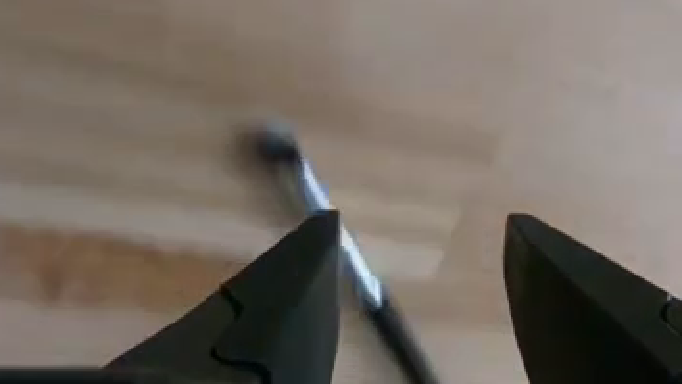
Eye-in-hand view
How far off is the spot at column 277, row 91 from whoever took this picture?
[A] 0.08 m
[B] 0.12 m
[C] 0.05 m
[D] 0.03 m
B
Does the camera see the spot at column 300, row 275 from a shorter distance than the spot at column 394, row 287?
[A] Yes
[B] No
A
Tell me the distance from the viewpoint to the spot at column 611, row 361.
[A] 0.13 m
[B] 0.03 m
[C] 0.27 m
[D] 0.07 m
D
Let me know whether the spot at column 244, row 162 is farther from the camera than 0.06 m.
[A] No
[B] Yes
B
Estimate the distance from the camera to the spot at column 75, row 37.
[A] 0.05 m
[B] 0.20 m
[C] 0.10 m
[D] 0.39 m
C
